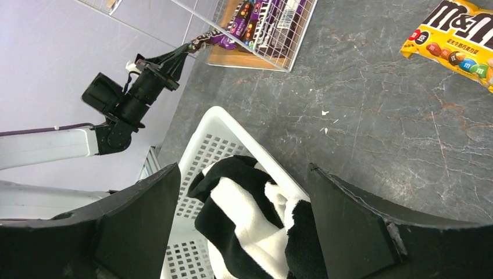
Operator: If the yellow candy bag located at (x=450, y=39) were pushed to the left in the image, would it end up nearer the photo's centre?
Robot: yes
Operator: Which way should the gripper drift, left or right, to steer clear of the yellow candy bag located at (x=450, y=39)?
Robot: left
